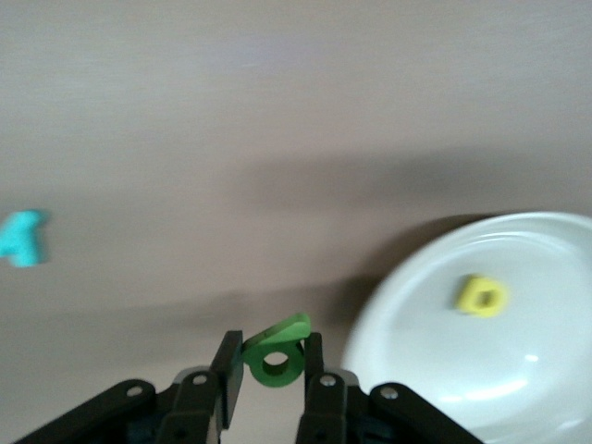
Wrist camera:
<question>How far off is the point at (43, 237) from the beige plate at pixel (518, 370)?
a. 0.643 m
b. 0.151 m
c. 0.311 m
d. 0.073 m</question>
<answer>c. 0.311 m</answer>
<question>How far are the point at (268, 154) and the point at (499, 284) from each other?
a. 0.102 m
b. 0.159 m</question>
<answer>b. 0.159 m</answer>
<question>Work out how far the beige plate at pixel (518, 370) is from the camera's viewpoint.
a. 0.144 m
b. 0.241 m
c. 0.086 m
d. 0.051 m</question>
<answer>b. 0.241 m</answer>
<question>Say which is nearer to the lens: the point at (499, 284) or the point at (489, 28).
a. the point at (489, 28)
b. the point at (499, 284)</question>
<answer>a. the point at (489, 28)</answer>
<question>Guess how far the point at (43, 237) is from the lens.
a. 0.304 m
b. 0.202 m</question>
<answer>b. 0.202 m</answer>
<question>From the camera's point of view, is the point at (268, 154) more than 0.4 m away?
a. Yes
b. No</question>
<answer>b. No</answer>
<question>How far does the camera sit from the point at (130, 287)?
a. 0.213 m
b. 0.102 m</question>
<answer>a. 0.213 m</answer>
